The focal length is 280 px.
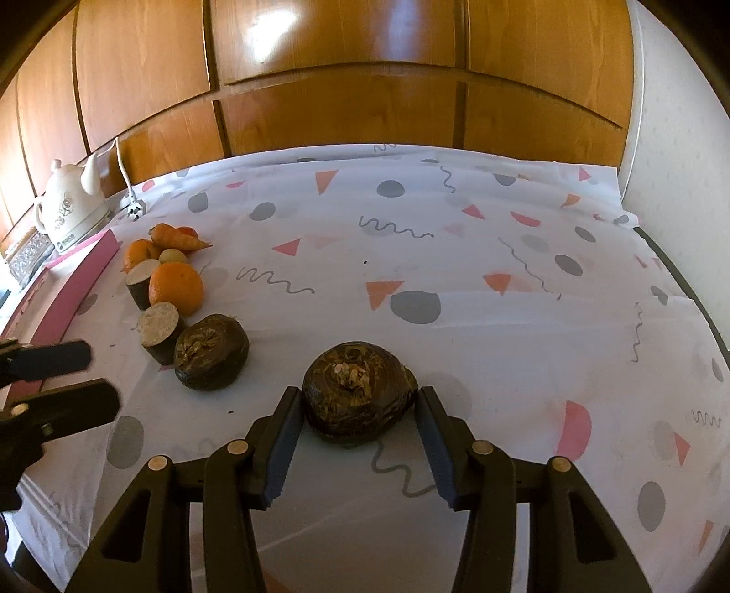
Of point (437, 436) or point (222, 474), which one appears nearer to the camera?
point (222, 474)

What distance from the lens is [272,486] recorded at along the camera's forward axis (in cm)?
6.7

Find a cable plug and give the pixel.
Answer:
(135, 208)

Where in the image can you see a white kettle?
[73, 210]

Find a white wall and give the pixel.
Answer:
[662,137]

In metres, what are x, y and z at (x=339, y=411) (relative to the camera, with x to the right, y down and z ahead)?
(-0.007, 0.034, 0.098)

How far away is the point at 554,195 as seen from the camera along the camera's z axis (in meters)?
0.257

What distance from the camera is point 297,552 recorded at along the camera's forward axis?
75mm

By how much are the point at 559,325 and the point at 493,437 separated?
3.74 inches

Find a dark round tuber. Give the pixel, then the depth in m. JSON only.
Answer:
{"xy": [356, 392], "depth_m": 0.100}

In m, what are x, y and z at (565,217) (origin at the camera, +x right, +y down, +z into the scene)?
(0.254, -0.123, 0.258)

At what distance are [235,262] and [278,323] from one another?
88 mm

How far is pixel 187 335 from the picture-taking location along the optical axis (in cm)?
12.7

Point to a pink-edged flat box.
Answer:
(87, 269)

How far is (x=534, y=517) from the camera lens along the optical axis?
0.052m

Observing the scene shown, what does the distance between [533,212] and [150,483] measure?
14.60 inches

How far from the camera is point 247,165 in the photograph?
382 mm

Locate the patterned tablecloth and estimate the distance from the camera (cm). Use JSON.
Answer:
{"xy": [456, 283], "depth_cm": 17.9}

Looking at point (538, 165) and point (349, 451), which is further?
point (538, 165)

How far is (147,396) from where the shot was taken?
121 millimetres

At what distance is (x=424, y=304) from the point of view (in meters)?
0.165

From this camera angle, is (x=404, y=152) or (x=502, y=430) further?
(x=404, y=152)

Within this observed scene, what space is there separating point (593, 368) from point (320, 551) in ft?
0.557
